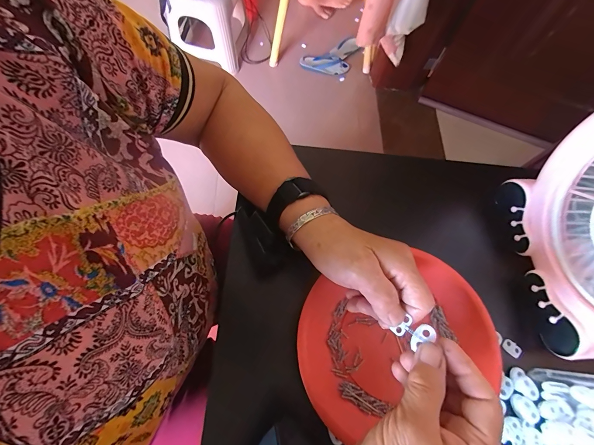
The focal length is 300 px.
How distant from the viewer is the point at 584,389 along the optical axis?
28.4cm

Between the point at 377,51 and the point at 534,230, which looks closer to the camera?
the point at 534,230

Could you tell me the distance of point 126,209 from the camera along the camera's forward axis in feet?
0.766

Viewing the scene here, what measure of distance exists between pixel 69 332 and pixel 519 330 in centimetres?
43.2

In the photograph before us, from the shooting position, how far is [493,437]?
180 mm

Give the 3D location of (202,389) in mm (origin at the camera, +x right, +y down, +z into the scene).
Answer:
(-113, 201, 355)

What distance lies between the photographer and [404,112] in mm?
1432

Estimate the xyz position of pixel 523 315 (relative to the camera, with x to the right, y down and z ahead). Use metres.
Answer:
(0.255, 0.104, 0.332)

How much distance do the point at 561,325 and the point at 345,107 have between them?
136.4 centimetres

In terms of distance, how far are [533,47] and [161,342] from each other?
5.209 feet

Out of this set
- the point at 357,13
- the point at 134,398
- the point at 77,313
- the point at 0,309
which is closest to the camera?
the point at 0,309

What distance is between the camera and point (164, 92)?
0.888ft

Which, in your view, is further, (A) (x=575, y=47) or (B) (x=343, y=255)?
(A) (x=575, y=47)

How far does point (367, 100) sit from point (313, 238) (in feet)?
4.623

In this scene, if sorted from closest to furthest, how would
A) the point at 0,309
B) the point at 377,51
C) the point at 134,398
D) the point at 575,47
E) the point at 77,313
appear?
1. the point at 0,309
2. the point at 77,313
3. the point at 134,398
4. the point at 575,47
5. the point at 377,51

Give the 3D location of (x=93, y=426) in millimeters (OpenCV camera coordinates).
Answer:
(-136, 136, 198)

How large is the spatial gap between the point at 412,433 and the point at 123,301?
0.696 feet

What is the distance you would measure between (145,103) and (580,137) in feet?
1.387

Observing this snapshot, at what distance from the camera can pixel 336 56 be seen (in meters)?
1.519

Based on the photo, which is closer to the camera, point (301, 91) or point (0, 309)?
point (0, 309)

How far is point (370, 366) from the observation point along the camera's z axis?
0.992 ft

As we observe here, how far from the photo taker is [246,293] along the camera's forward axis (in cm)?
34.2

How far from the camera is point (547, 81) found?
119.3 cm
